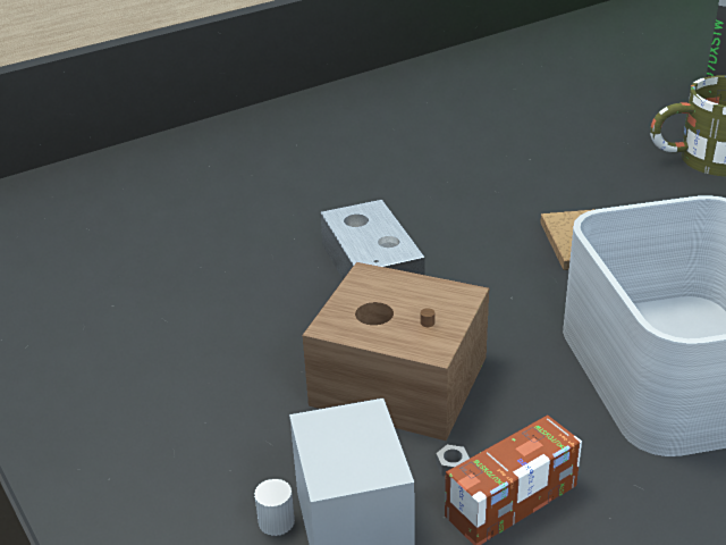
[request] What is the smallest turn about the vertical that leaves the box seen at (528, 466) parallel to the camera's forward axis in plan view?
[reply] approximately 56 deg
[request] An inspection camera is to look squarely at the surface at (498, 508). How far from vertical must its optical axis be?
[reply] approximately 90 deg
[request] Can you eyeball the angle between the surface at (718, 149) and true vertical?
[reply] approximately 1 deg
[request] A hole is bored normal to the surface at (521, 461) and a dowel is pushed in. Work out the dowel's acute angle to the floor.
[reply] approximately 90 deg
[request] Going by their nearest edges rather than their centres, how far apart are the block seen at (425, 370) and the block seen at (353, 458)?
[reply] approximately 46 millimetres
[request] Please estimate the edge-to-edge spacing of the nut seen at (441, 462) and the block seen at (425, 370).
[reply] approximately 14 millimetres
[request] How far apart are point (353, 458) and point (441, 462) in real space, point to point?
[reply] approximately 96 millimetres
